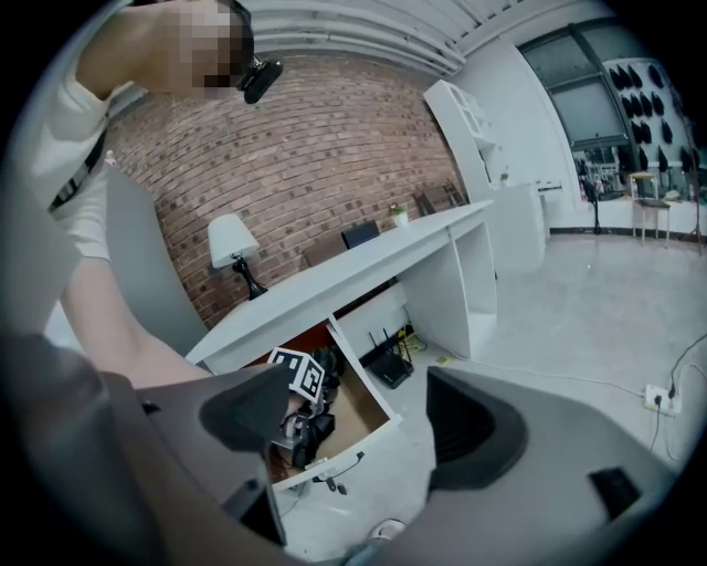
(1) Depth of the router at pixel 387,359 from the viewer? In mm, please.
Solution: 973mm.
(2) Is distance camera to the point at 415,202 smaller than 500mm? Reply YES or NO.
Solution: NO.
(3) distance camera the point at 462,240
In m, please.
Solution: 0.827m.
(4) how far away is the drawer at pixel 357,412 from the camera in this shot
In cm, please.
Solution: 34.6cm.
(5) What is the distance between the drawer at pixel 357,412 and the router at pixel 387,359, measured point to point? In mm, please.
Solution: 674mm.
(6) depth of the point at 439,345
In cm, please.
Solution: 96.1cm.
